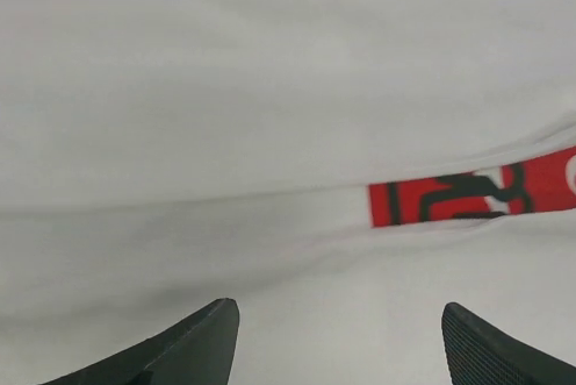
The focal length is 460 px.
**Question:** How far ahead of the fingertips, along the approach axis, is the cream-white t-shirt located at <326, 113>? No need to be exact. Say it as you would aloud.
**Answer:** one hundred thirty-six millimetres

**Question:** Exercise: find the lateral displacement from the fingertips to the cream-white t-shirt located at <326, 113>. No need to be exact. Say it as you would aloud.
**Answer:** seven millimetres left

